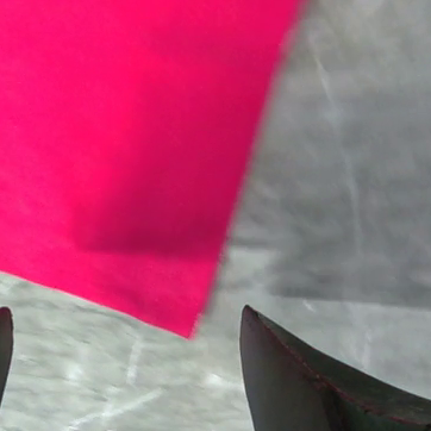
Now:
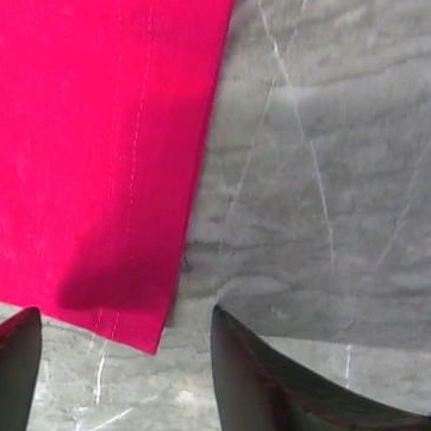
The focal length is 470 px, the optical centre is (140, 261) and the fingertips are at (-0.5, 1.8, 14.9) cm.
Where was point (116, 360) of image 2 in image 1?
[150, 343]
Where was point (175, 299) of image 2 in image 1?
[212, 290]
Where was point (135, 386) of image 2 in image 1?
[166, 368]
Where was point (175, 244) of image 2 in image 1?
[216, 238]
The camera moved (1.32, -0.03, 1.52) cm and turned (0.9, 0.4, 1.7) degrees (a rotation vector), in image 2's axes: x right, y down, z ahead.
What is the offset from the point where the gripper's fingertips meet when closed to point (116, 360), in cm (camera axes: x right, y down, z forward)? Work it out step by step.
Match in image 1: (150, 343)
Lens distortion: small
Without the rotation = (150, 343) rotated by (-0.9, -0.4, -1.7) degrees = (149, 350)
Disparity in x = 149 - 116 = 33 px
Pixels from centre = 149 - 140 = 9 px
Depth = (focal length × move right - pixels from centre × move ahead) / disparity = (470 × 1.32 - 9 × 1.52) / 33 = (620.4 - 13.68) / 33 = 606.72 / 33 = 18.4 cm
Right of the camera = (x - centre x) × depth / focal length = (116 - 140) × 18.4 / 470 = -0.9 cm
Down from the camera = (y - centre y) × depth / focal length = (360 - 261) × 18.4 / 470 = 3.9 cm
From the fingertips = (right, down, depth) - fingertips = (-0.9, 3.9, 18.4) - (-0.5, 1.8, 14.9) = (-0.4, 2.1, 3.5) cm
Would closing now pinch that exact spot? no
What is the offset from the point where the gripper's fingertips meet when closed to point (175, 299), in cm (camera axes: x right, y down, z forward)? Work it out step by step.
Match in image 1: (212, 290)
Lens distortion: small
Without the rotation = (212, 290) rotated by (-0.9, -0.4, -1.7) degrees = (210, 295)
Disparity in x = 210 - 175 = 35 px
Pixels from centre = 210 - 140 = 70 px
Depth = (focal length × move right - pixels from centre × move ahead) / disparity = (470 × 1.32 - 70 × 1.52) / 35 = (620.4 - 106.4) / 35 = 514 / 35 = 14.7 cm
Right of the camera = (x - centre x) × depth / focal length = (175 - 140) × 14.7 / 470 = 1.1 cm
Down from the camera = (y - centre y) × depth / focal length = (299 - 261) × 14.7 / 470 = 1.2 cm
From the fingertips = (right, down, depth) - fingertips = (1.1, 1.2, 14.7) - (-0.5, 1.8, 14.9) = (1.6, -0.6, -0.2) cm
Would closing now pinch that exact spot? yes
